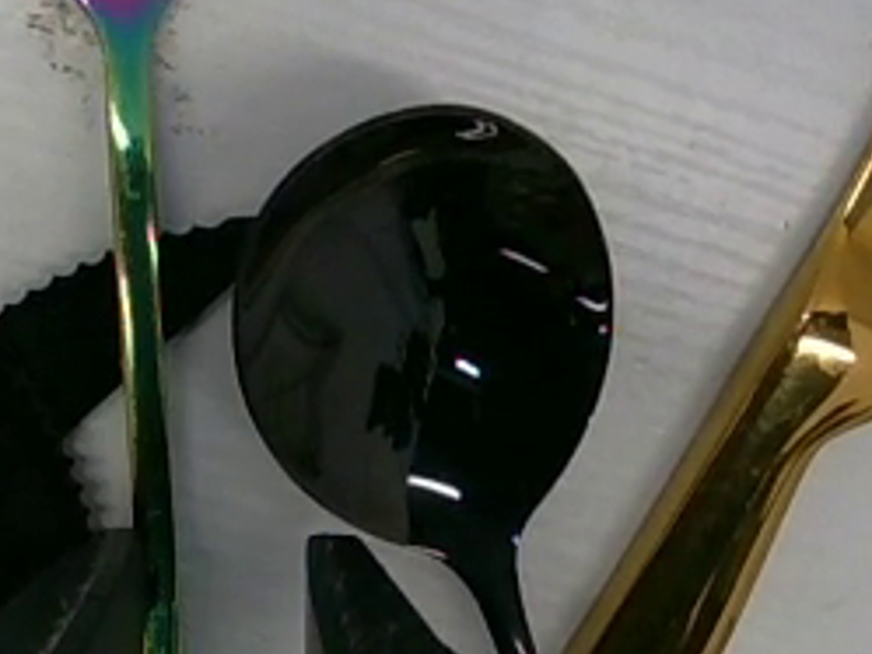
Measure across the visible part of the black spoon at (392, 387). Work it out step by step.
Physical span ~ 3.6 cm
Edges: (236, 358), (587, 424)
Span in pixels = sqrt((587 - 236)**2 + (424 - 358)**2) = 357 px
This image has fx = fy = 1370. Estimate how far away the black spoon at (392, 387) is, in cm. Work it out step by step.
Depth = focal length * physical span / span in pixels = 1370 * 3.6 / 357 = 13.8 cm
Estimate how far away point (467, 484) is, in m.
0.139
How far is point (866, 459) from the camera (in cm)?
16.2
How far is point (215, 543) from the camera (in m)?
0.154
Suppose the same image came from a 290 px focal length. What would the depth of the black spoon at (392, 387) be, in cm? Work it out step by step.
Depth = focal length * physical span / span in pixels = 290 * 3.6 / 357 = 2.9 cm
